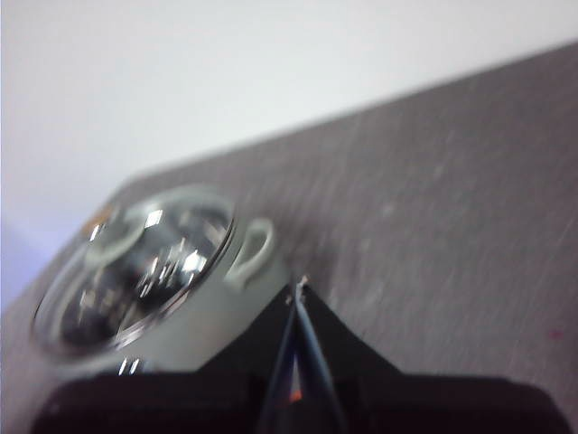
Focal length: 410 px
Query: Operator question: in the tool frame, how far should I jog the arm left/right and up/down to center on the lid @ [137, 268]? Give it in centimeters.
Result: Shift 20.2cm to the left and 18.1cm down.
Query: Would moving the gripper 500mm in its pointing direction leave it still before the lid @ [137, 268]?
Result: No
